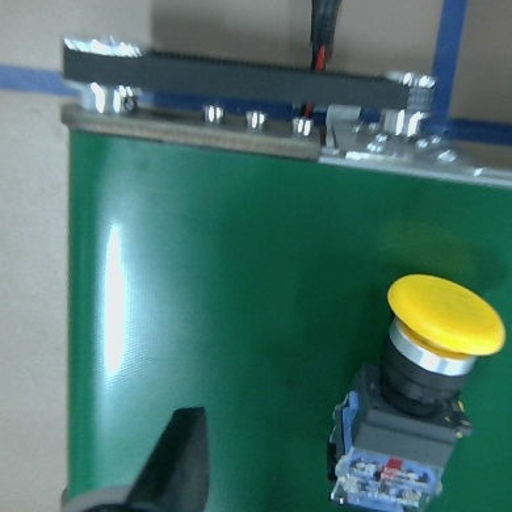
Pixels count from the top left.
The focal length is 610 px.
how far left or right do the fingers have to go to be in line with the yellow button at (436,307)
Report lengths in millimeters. 18 right
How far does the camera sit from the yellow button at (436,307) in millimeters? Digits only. 193
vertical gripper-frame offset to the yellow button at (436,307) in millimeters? 19 up
